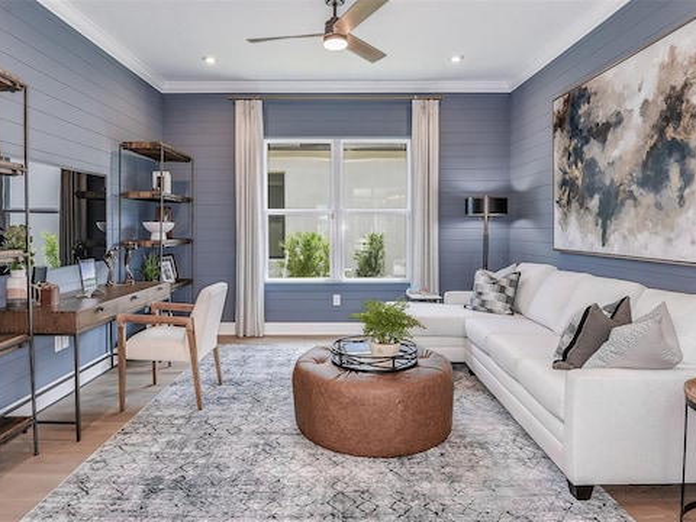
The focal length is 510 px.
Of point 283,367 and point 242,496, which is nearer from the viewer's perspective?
point 242,496

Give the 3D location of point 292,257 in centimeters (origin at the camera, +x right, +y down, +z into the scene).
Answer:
(-68, -4, 622)

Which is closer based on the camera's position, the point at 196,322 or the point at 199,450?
the point at 199,450

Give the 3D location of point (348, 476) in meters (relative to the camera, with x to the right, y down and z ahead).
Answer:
(0.00, 1.09, 2.59)

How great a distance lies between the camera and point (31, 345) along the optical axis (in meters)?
2.87

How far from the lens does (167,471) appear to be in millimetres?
2637

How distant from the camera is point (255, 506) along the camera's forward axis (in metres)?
2.31

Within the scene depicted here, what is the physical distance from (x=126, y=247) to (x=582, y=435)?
404 centimetres

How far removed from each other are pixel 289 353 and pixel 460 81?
3597mm

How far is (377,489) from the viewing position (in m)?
2.47

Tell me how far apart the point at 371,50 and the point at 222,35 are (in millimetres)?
1530

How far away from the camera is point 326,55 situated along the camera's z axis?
4989mm

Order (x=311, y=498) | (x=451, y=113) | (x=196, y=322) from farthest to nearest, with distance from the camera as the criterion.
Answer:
(x=451, y=113)
(x=196, y=322)
(x=311, y=498)

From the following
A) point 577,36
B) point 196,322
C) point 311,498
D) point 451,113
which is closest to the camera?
point 311,498

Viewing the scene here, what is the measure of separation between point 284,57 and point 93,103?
1.82 metres

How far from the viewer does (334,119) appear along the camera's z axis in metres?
6.04

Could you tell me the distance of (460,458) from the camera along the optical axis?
9.21ft

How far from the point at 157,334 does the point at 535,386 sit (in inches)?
102

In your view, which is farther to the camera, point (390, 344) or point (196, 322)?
point (196, 322)

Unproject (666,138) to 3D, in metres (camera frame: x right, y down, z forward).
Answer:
(1.94, -0.75, 3.18)

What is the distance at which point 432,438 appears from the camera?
2889mm

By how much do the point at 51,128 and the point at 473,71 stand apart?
13.6ft

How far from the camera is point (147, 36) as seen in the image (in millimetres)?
4484
